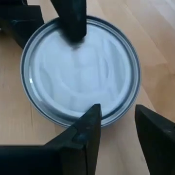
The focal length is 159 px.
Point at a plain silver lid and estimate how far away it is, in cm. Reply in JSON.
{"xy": [80, 70], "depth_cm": 12.2}
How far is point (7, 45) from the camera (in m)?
0.166
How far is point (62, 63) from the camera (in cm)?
12.0
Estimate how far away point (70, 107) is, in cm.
11.3
